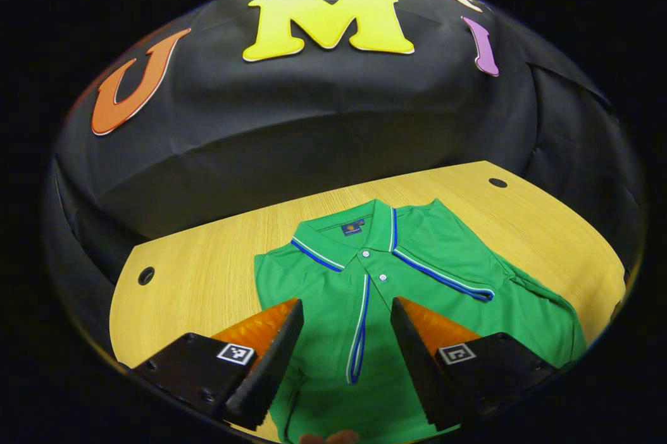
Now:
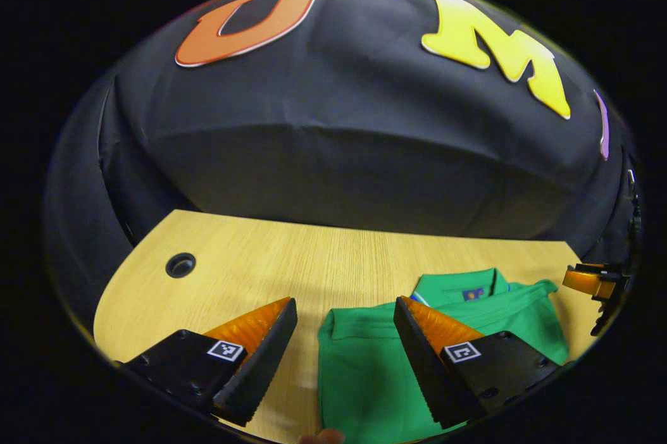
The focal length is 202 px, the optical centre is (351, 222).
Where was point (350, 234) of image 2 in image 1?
[250, 215]
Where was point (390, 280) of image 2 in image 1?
[278, 235]
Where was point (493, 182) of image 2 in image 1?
[343, 132]
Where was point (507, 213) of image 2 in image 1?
[379, 153]
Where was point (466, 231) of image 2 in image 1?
[346, 180]
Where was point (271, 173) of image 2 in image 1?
[180, 191]
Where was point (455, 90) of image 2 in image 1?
[275, 80]
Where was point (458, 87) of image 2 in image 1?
[276, 77]
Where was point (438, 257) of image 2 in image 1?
[320, 207]
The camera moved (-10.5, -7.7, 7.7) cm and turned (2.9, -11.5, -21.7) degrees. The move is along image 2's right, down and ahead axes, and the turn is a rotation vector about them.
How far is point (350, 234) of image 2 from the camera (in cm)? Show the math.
In image 1: (250, 215)
Lens distortion: too large to triangulate
Depth ~ 31.5 cm
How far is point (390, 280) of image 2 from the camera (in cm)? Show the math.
In image 1: (278, 235)
Lens distortion: too large to triangulate
Depth ~ 24.1 cm
